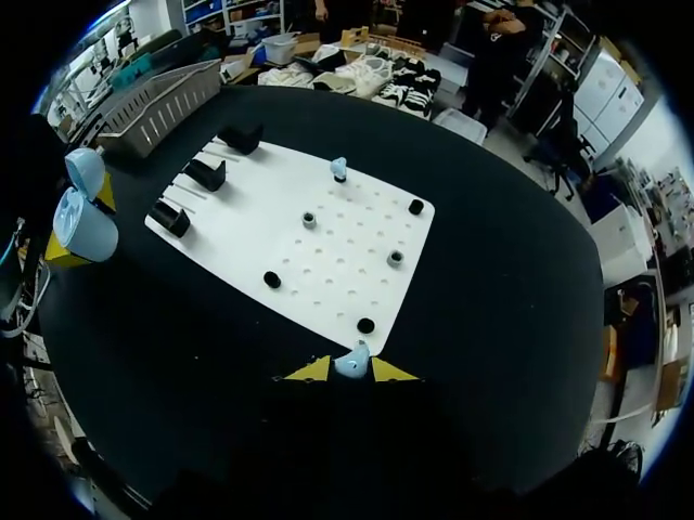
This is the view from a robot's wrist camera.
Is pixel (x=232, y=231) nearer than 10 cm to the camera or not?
No.
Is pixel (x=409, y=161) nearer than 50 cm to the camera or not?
Yes.
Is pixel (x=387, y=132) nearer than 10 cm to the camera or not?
No.
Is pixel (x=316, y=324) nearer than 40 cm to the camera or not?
Yes.
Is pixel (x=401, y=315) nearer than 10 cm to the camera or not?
No.
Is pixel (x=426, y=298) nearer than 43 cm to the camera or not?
Yes.
